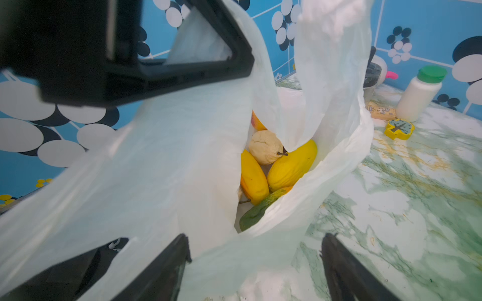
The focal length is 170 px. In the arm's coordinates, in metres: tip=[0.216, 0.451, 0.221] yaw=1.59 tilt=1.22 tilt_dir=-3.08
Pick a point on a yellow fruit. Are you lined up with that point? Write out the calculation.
Yellow fruit: at (290, 166)
Where the gripper would land if lowered vertically: (267, 288)
Error right in the picture ≈ 0.054 m
Error up in the picture ≈ 0.156 m
Picture right, in the arm's axes = (cos(yaw), sin(yaw)) = (cos(1.59), sin(1.59)) = (-0.019, 1.000)
Picture up, in the arm's axes = (-sin(yaw), cos(yaw)) = (-1.000, -0.019)
Move = error right * picture right + error up * picture up = 0.054 * (-0.019, 1.000) + 0.156 * (-1.000, -0.019) = (-0.157, 0.051) m
Goal = tip + move = (0.216, 0.451) + (-0.157, 0.051) = (0.059, 0.502) m
Length of the move = sqrt((-0.157)^2 + 0.051^2) = 0.165 m
Lined up (within 0.02 m)? 0.165 >= 0.02, so no
